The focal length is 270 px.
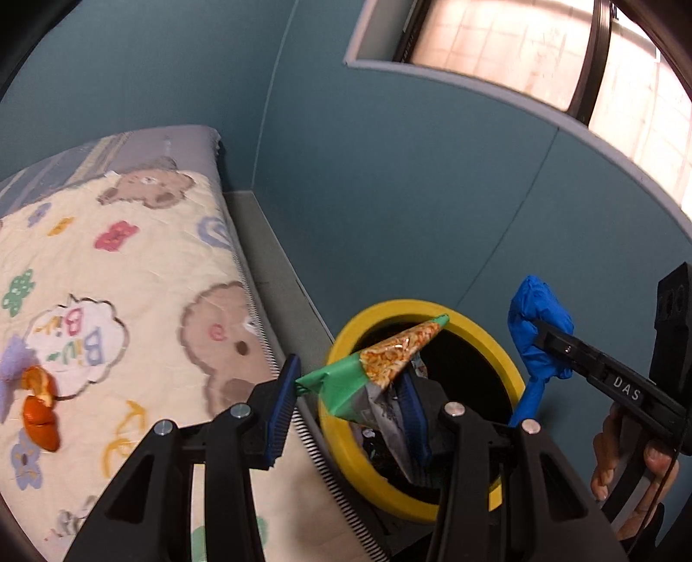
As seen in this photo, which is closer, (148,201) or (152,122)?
(148,201)

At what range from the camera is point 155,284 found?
273mm

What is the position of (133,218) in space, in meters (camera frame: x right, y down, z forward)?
(-0.366, -0.130, 0.336)

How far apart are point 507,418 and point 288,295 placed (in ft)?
2.951

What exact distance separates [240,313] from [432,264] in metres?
0.384

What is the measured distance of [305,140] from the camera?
0.884 meters

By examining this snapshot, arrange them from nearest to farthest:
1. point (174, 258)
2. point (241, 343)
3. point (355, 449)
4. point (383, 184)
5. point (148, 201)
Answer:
1. point (355, 449)
2. point (241, 343)
3. point (174, 258)
4. point (148, 201)
5. point (383, 184)

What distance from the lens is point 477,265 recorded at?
0.430 meters

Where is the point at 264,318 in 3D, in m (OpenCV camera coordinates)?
(-0.101, 0.031, 0.321)

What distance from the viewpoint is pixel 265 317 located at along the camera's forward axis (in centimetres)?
32.4

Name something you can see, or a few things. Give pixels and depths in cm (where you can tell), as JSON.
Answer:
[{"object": "teal wall", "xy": [433, 195], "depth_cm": 48.2}, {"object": "yellow-rimmed trash bin", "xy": [341, 348], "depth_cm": 25.8}, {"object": "lilac scrap", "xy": [13, 359]}, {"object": "orange peel", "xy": [41, 411]}, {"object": "bear-print quilt", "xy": [130, 277], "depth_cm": 26.6}]

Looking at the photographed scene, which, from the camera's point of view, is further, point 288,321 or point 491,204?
point 288,321

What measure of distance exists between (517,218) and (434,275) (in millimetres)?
215

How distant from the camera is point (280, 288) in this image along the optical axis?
1063mm

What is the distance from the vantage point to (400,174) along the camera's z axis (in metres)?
0.544

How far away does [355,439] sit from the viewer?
0.197m

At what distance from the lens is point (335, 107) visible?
0.693 meters

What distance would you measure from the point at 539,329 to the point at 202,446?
20.3 centimetres
